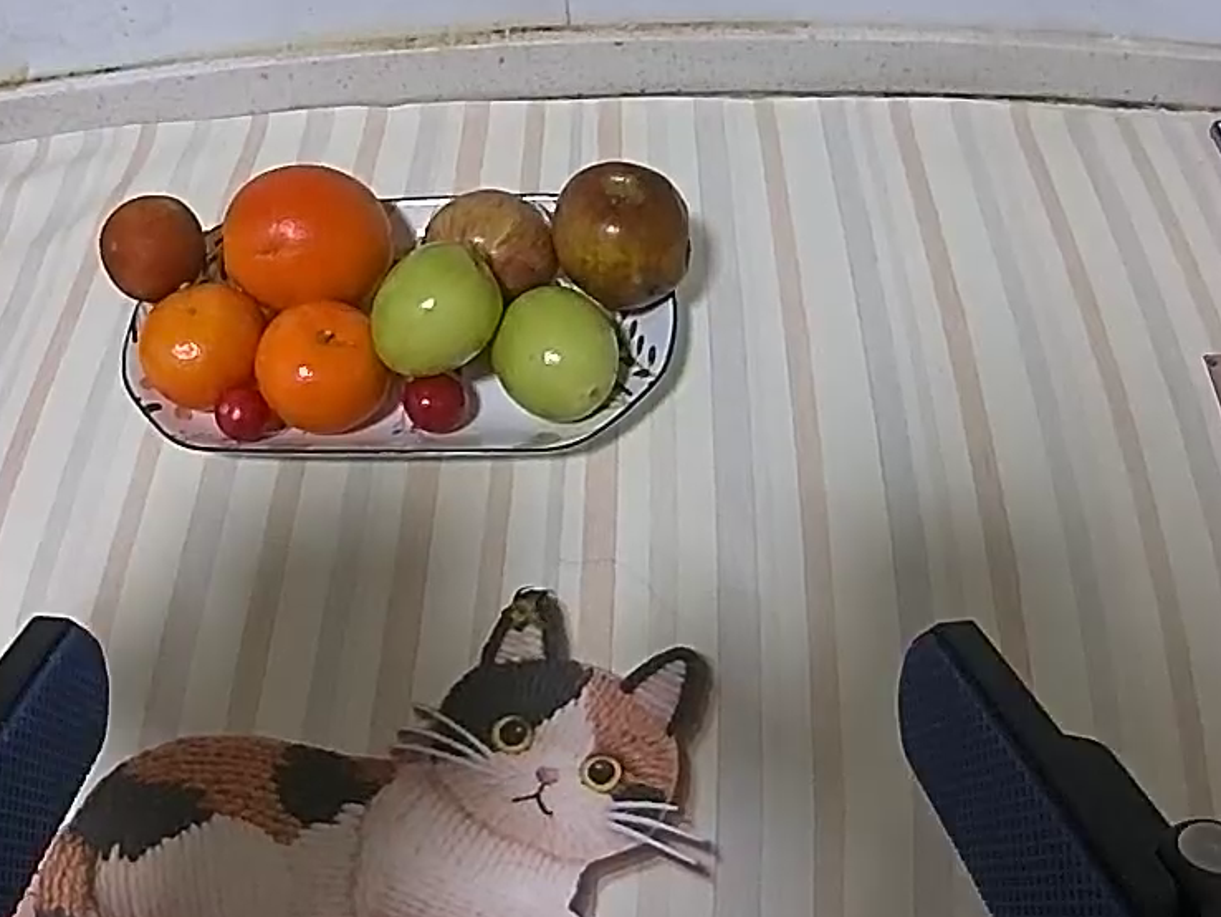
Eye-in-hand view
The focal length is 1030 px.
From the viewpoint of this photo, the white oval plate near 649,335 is 18.8 inches away.
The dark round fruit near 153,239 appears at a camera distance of 19.1 inches.
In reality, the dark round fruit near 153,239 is 2.1 inches wide.
